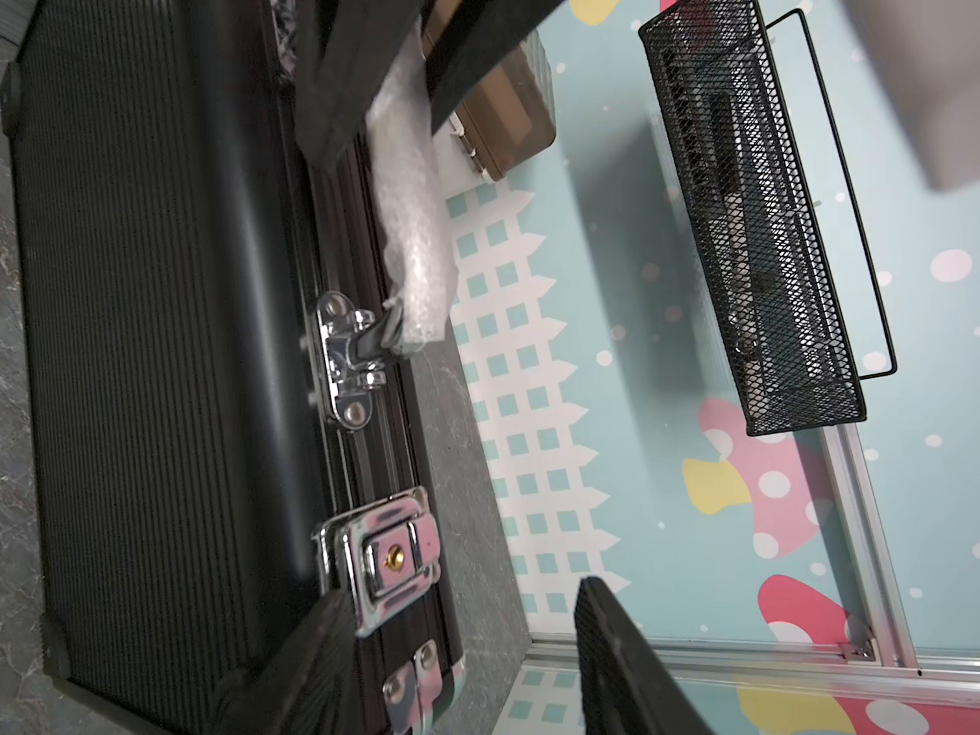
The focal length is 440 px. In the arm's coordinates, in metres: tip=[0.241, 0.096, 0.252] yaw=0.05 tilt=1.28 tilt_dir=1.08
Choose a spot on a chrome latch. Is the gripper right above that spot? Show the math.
Chrome latch: at (382, 542)
Where the gripper would land: (141, 624)
Gap right in the image ≈ 0.001 m
Gap up in the image ≈ 0.018 m
Image right, in the arm's axes = (cos(yaw), sin(yaw)) = (cos(0.05), sin(0.05)) = (0.999, 0.050)
Image up, in the arm's axes = (-sin(yaw), cos(yaw)) = (-0.050, 0.999)
Move = gap right · image right + gap up · image up = 0.001 · (0.999, 0.050) + 0.018 · (-0.050, 0.999) = (0.000, 0.018) m
Target = tip + move = (0.241, 0.096) + (0.000, 0.018) = (0.241, 0.114) m
Distance to move = √(0.000² + 0.018²) = 0.018 m
Lined up (within 0.02 m)? 0.018 < 0.02, so yes
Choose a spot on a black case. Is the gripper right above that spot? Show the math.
Black case: at (187, 239)
Where the gripper would land: (141, 624)
Gap right in the image ≈ -0.054 m, after correcting for the viewing angle (in raw pixels, the point is right of the landing spot)
Gap up in the image ≈ 0.090 m
Image right, in the arm's axes = (cos(yaw), sin(yaw)) = (cos(0.05), sin(0.05)) = (0.999, 0.050)
Image up, in the arm's axes = (-sin(yaw), cos(yaw)) = (-0.050, 0.999)
Move = gap right · image right + gap up · image up = -0.054 · (0.999, 0.050) + 0.090 · (-0.050, 0.999) = (-0.058, 0.087) m
Target = tip + move = (0.241, 0.096) + (-0.058, 0.087) = (0.183, 0.183) m
Distance to move = √((-0.058)² + 0.087²) = 0.105 m
Lined up (within 0.02 m)? 0.105 ≥ 0.02, so no
